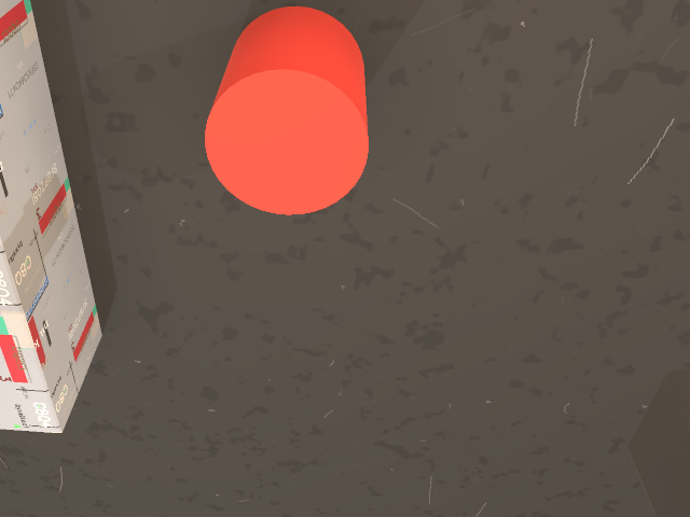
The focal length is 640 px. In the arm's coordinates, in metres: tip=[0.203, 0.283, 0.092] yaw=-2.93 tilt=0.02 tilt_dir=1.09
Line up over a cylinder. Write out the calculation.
Cylinder: at (290, 113)
Where the gripper would land: (310, 99)
Error right in the image ≈ -0.006 m
Error up in the image ≈ -0.005 m
Image right, in the arm's axes = (cos(yaw), sin(yaw)) = (cos(-2.93), sin(-2.93)) = (-0.978, -0.210)
Image up, in the arm's axes = (-sin(yaw), cos(yaw)) = (0.210, -0.978)
Move = error right × image right + error up × image up = -0.006 × (-0.978, -0.210) + (-0.005) × (0.210, -0.978) = (0.005, 0.006) m
New position = tip + move = (0.203, 0.283) + (0.005, 0.006) = (0.208, 0.289) m
Distance to move = √(0.005² + 0.006²) = 0.008 m
Lined up before moving (within 0.02 m)? 0.008 < 0.02, so yes
